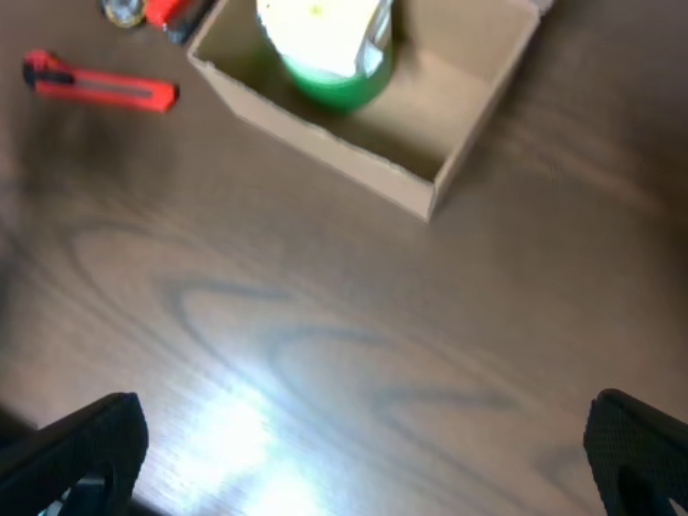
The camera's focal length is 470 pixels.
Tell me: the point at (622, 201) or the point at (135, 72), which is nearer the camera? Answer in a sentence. I'd say the point at (622, 201).
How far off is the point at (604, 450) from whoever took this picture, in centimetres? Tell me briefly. 8.6cm.
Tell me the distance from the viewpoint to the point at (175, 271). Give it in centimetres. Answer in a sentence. It's about 39.8cm away.
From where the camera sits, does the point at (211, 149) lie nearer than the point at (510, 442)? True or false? False
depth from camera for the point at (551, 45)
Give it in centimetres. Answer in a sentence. The depth is 38.4cm.
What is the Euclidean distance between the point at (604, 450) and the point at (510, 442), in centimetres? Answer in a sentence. My estimate is 29.5cm.
